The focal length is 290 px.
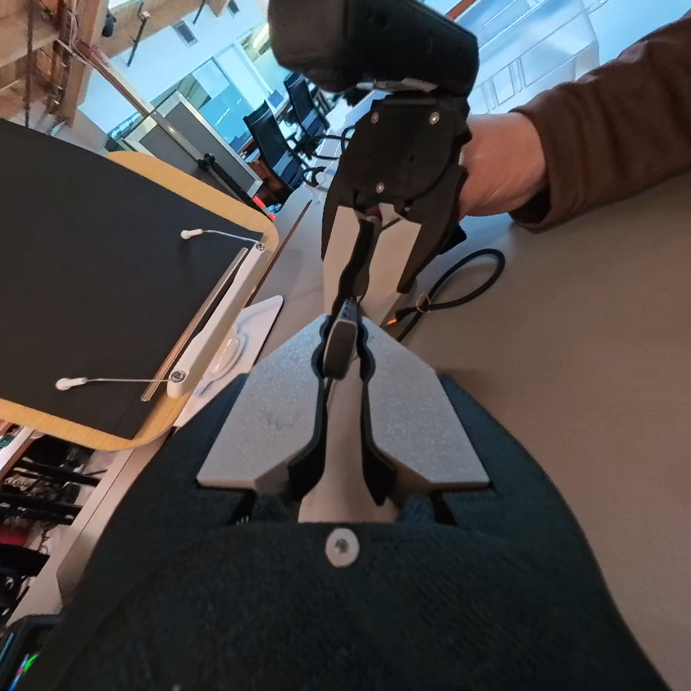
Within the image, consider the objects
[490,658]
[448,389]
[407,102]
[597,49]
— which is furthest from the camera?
[597,49]

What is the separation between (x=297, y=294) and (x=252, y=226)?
0.11 m

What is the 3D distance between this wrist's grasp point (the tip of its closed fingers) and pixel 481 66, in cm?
29.0

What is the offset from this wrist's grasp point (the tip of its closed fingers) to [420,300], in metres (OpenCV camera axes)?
(0.069, -0.027, 0.115)

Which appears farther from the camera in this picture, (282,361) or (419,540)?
(282,361)

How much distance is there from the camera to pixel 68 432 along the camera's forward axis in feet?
0.81

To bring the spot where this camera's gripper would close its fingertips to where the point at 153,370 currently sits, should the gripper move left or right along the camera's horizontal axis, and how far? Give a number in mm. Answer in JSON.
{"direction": "left", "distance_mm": 189}

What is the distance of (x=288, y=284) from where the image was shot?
1.608ft

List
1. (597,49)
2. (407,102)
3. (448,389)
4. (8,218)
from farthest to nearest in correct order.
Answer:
(8,218)
(597,49)
(407,102)
(448,389)

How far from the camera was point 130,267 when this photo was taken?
1.041 ft

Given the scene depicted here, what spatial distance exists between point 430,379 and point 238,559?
0.07m

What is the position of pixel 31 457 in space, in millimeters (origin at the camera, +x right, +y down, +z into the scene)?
(-2521, 898, 2330)

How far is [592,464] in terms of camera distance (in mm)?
137

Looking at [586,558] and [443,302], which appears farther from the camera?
[443,302]

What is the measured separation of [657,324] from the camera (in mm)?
153

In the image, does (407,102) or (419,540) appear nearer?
(419,540)

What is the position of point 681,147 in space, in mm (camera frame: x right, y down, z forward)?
(202, -119, 175)

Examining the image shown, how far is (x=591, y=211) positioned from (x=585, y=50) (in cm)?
15.7

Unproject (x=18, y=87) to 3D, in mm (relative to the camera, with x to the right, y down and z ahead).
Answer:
(-5097, -4014, 4519)

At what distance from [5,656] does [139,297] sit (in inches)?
13.62

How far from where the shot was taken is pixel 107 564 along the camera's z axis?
5.1 cm

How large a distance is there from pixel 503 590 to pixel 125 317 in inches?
14.13

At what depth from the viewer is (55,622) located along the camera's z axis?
0.960 feet

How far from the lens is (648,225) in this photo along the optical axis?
18.5 centimetres

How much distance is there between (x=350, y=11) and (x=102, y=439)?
0.33 m

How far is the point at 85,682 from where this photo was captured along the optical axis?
0.04 meters

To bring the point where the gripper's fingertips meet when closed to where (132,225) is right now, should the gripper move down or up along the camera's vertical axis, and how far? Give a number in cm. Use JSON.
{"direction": "up", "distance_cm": 12.5}
